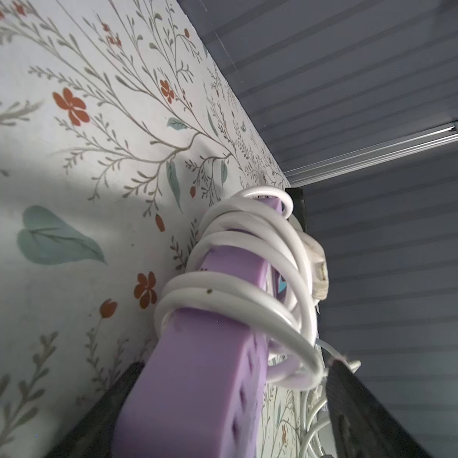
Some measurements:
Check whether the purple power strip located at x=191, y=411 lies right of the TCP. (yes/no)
no
